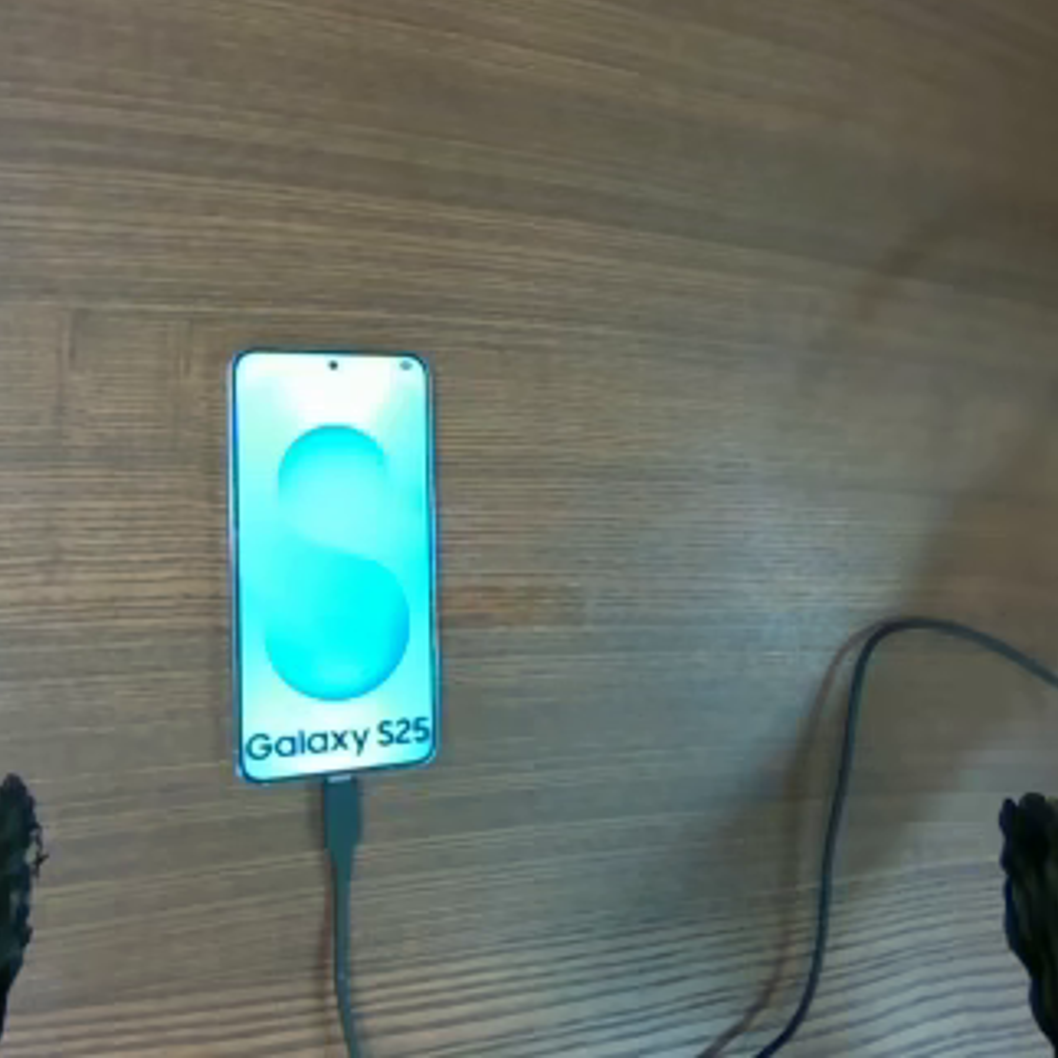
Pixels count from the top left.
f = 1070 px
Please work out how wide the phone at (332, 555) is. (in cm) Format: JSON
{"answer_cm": 6.9}
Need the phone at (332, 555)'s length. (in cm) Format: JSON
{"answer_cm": 14.3}
